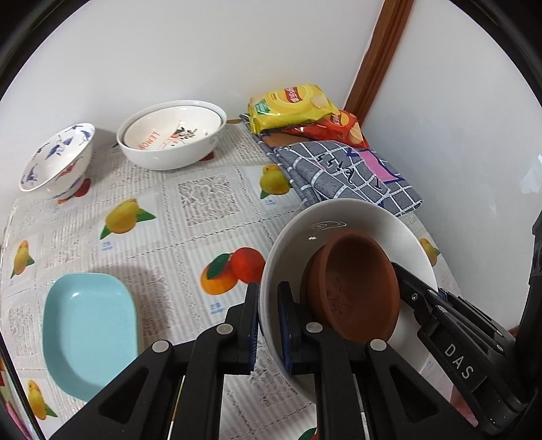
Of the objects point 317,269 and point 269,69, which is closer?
point 317,269

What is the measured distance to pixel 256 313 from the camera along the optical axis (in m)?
0.090

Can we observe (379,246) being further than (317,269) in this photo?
Yes

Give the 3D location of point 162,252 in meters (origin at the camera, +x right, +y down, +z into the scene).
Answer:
(-0.133, 0.021, 0.238)

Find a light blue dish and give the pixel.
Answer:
[88, 328]

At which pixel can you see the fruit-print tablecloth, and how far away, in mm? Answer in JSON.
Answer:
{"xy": [190, 216], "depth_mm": 274}

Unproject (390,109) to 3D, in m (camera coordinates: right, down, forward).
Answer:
(0.360, -0.371, 0.450)

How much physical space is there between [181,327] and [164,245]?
10.6 cm

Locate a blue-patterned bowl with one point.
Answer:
(55, 159)

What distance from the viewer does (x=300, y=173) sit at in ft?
1.017

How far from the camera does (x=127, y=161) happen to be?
0.314 m

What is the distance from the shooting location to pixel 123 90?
0.849 ft

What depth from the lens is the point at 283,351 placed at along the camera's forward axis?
7.8 centimetres

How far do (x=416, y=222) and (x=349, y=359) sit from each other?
0.440 meters

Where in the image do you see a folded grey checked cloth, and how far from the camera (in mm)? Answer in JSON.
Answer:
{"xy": [342, 173], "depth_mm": 349}

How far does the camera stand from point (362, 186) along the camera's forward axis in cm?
34.9

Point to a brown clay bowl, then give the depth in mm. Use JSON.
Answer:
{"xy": [355, 288], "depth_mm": 129}

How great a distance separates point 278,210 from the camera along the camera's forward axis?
1.016 feet

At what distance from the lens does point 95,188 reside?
264 mm

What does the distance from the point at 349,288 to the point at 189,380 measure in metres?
0.112

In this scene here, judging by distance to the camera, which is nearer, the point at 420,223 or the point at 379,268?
the point at 379,268

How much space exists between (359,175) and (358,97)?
35.1cm
